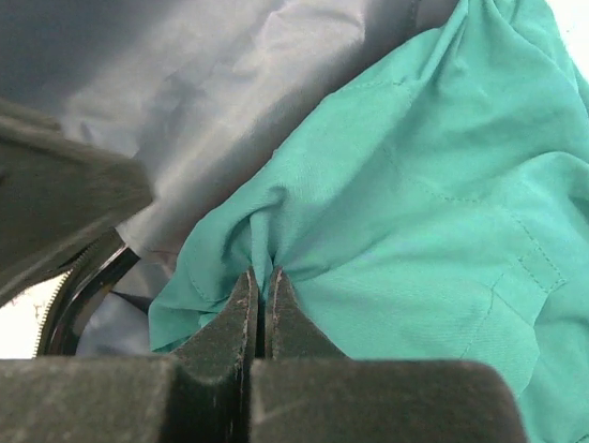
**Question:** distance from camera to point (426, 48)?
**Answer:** About 19.3 cm from the camera.

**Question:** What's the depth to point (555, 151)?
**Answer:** Depth: 18.8 cm.

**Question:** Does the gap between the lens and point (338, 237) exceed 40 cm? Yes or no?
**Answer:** No

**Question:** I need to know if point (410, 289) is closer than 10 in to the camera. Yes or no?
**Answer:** Yes

